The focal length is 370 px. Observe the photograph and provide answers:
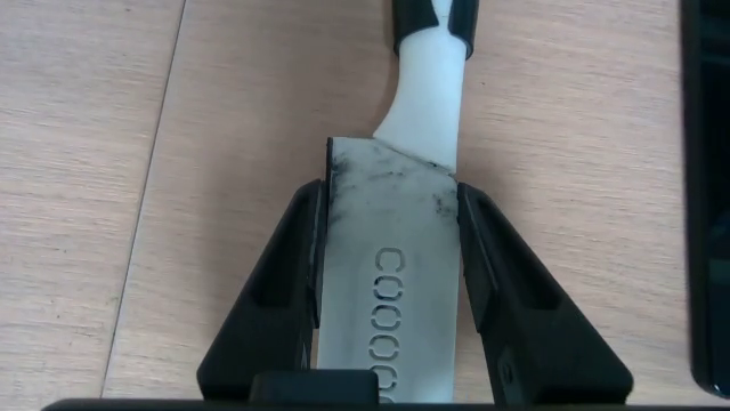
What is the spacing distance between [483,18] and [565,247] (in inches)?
4.06

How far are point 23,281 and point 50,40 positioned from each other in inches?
3.83

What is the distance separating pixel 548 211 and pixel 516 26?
0.082 m

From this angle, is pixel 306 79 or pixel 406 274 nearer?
pixel 406 274

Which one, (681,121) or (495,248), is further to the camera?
(681,121)

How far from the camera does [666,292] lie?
0.499ft

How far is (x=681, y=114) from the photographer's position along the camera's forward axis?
165mm

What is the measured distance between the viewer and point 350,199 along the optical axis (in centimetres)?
12.1

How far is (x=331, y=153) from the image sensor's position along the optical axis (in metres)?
0.125

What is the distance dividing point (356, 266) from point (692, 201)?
146 mm

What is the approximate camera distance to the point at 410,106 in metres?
0.131

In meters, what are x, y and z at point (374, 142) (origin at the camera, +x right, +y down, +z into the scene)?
(0.004, -0.021, 0.127)

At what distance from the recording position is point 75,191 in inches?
5.59

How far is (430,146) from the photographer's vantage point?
0.127 meters

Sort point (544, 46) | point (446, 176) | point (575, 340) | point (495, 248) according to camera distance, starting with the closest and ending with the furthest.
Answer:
point (575, 340) → point (495, 248) → point (446, 176) → point (544, 46)

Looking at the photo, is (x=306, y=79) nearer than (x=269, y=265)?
No

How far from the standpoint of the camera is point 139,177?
145 millimetres

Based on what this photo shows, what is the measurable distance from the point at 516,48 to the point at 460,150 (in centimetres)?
5.4

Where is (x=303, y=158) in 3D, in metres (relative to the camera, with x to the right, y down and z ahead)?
(-0.024, -0.019, 0.151)

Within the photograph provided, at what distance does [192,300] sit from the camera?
0.138 m

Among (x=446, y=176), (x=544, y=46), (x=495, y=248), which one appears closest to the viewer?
(x=495, y=248)

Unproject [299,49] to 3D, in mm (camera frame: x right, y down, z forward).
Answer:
(-28, -67, 160)
